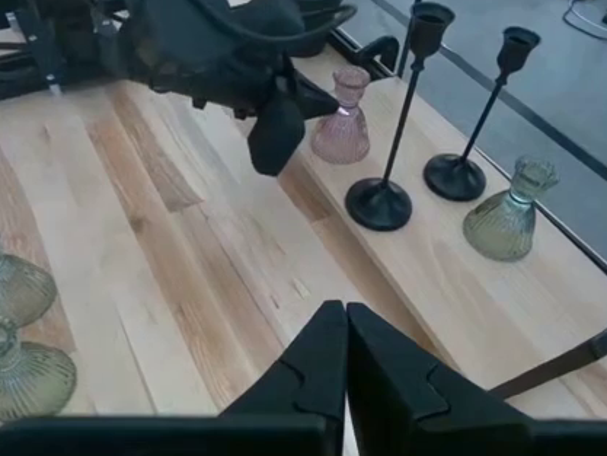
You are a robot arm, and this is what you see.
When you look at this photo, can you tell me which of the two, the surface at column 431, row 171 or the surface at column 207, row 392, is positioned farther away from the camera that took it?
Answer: surface at column 431, row 171
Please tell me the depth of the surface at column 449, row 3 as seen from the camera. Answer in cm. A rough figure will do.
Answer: 288
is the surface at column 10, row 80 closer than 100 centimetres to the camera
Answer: yes
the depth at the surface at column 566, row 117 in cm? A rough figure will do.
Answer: 220
